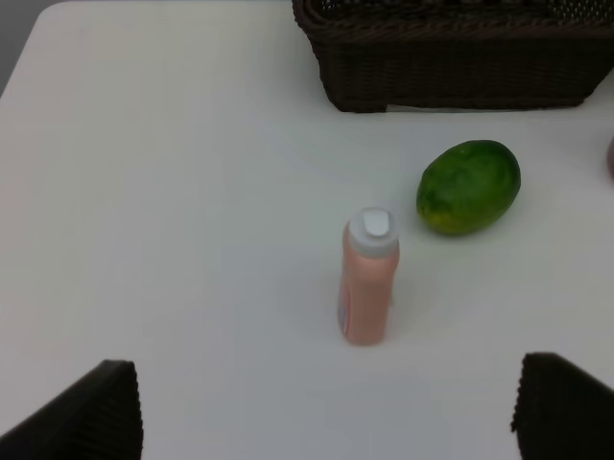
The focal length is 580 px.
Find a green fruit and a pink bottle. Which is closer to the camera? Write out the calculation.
Green fruit: at (470, 186), depth ≈ 40.8 cm
Pink bottle: at (371, 232), depth ≈ 31.4 cm
Comparison: 31.4 < 40.8
Closer to the camera: pink bottle
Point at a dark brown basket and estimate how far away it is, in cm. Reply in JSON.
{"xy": [523, 55], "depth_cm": 47.4}
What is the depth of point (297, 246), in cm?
44.9
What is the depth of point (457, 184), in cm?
41.0
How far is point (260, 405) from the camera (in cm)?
37.1
